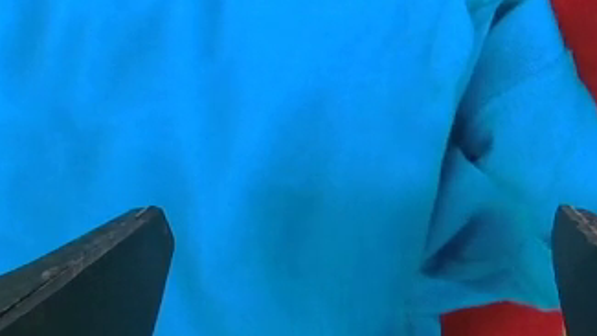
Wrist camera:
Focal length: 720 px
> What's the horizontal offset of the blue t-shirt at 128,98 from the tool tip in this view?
70 millimetres left
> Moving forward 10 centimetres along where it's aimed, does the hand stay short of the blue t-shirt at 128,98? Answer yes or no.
no
